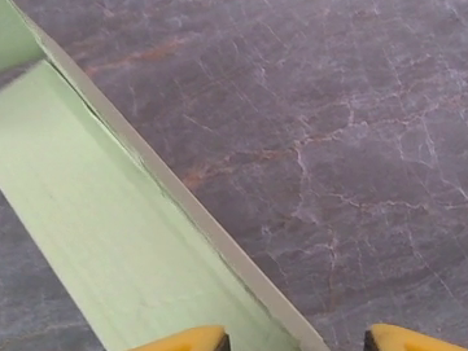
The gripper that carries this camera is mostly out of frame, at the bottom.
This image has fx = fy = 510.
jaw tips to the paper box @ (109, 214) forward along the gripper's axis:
63 millimetres
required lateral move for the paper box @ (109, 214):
left
